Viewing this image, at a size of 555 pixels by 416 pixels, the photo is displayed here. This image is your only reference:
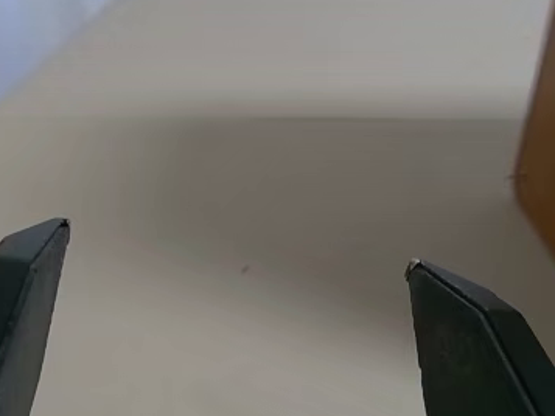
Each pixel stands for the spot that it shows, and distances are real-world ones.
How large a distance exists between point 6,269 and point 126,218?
214 millimetres

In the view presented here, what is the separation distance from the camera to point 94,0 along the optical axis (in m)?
0.720

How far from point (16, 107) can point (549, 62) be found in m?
0.346

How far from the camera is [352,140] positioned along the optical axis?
0.346 m

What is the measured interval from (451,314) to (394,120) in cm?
28.0

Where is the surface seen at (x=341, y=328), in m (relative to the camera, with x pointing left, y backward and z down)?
(-0.022, -0.218, 0.042)

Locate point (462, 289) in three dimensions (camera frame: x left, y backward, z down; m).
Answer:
(-0.027, -0.095, 0.012)

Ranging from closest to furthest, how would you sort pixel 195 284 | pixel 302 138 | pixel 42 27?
pixel 195 284, pixel 302 138, pixel 42 27

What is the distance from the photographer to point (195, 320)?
22.3cm

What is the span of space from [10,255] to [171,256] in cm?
17.9

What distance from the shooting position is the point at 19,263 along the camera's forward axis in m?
0.080

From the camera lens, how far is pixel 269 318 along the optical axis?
0.223m

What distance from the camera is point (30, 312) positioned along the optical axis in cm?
7.8

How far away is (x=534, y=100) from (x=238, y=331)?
17.5 centimetres

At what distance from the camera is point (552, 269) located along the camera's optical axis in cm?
25.1

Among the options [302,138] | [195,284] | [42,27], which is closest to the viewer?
[195,284]

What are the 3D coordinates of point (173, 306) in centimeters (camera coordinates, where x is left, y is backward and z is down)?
(4.0, -23.1, 3.8)

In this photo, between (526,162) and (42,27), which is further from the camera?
(42,27)

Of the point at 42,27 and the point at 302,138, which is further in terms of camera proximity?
the point at 42,27

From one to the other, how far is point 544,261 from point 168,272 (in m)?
0.150

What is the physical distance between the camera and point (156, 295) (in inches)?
9.34

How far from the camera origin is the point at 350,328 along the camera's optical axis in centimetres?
21.7
